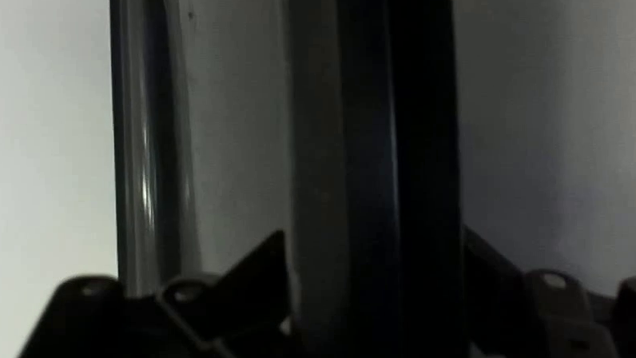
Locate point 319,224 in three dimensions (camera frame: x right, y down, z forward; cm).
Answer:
(0.0, 0.9, 12.1)

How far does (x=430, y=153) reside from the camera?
0.134 metres

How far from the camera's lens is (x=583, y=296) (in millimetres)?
125

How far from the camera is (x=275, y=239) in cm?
14.4

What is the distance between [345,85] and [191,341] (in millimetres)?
59

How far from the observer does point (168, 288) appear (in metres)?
0.117

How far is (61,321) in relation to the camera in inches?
4.01

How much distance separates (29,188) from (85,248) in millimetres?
90

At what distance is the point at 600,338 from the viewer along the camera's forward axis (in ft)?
0.341

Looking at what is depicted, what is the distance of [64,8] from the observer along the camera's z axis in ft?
2.140

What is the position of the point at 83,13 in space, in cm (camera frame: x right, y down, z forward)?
(-27.5, -19.4, 66.0)

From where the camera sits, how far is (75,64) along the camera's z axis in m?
0.649

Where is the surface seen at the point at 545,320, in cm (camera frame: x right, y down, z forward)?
(3.9, 2.5, 10.8)

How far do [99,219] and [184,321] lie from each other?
1.876 ft

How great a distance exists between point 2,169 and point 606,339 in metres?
0.633

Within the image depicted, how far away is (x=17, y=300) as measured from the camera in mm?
588
